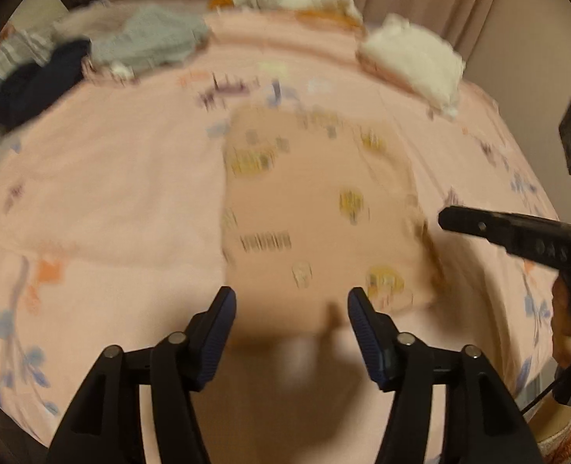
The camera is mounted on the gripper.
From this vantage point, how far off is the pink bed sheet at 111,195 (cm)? 17
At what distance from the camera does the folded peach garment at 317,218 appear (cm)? 17
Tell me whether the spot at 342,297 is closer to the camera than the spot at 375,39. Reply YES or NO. YES.
